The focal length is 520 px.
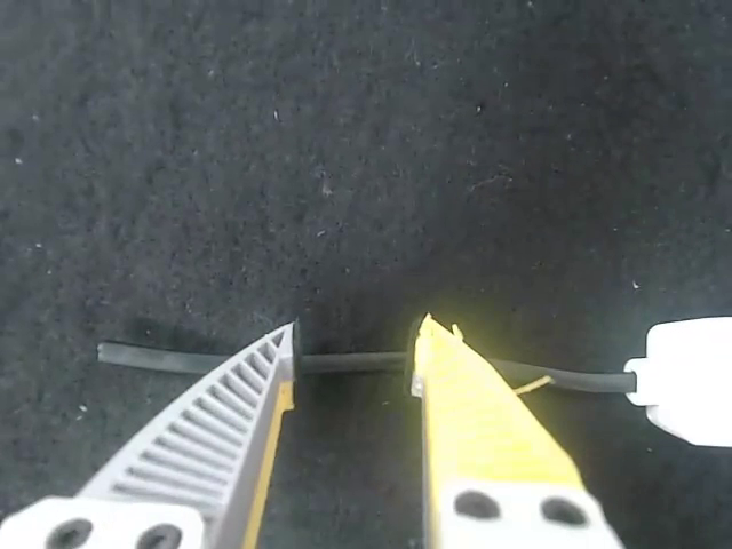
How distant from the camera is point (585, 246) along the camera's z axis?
13.5 cm

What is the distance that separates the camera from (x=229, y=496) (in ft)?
0.24

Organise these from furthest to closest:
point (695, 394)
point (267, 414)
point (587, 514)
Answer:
point (695, 394), point (267, 414), point (587, 514)

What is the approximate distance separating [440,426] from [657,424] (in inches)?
2.94

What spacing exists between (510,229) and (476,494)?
7.5 centimetres

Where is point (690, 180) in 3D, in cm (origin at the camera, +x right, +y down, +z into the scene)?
(8.9, -2.3, 13.8)

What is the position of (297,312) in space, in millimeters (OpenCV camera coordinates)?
(-14, 11, 130)

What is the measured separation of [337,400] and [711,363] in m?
0.09

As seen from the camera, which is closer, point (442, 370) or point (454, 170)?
point (442, 370)

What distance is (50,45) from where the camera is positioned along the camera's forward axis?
125mm

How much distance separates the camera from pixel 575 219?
0.14 m

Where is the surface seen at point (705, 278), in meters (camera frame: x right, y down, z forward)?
(0.093, 0.003, 0.138)

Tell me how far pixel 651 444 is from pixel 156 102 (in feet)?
0.50

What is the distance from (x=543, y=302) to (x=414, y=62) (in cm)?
7.0

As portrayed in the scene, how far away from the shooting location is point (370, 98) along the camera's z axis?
131 millimetres

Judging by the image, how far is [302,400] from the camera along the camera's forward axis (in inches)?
5.11

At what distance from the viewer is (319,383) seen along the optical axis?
0.13 meters

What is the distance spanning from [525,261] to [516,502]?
72mm

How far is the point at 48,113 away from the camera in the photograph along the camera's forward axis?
12.5 cm

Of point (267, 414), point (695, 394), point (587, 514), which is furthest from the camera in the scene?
point (695, 394)

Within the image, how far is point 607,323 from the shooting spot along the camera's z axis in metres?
0.14

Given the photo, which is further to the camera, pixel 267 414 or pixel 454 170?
pixel 454 170

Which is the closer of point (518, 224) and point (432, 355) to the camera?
point (432, 355)
